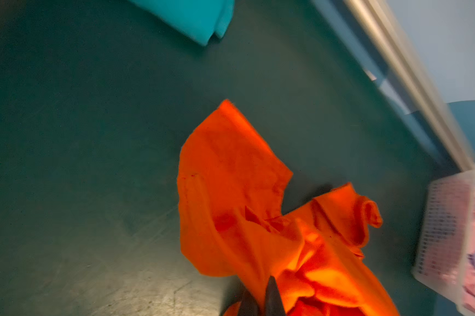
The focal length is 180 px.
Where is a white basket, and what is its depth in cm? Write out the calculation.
Location: (440, 265)
Opposite edges: (453, 301), (467, 171)
Span in pixels = √((467 - 453)² + (301 - 171)²) = 131 px
Physical span ≈ 28.8 cm
Distance from the camera = focal length × physical span / span in pixels = 180 × 28.8 / 131 = 39.6 cm
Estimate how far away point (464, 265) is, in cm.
39.3
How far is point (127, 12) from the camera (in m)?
0.211
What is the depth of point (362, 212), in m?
0.312
